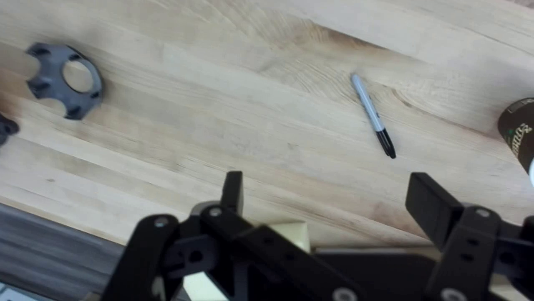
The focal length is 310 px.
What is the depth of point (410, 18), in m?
0.35
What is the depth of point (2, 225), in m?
2.15
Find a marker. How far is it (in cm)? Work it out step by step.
Location: (377, 123)
Edges: (353, 74), (393, 158)
Apparent size = sqrt((393 - 353)^2 + (158 - 74)^2) = 93 px
Actual size: about 13.2 cm
Distance from the camera = focal length * actual size / apparent size = 310 * 13.2 / 93 = 44.0 cm
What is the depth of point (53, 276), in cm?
236.8
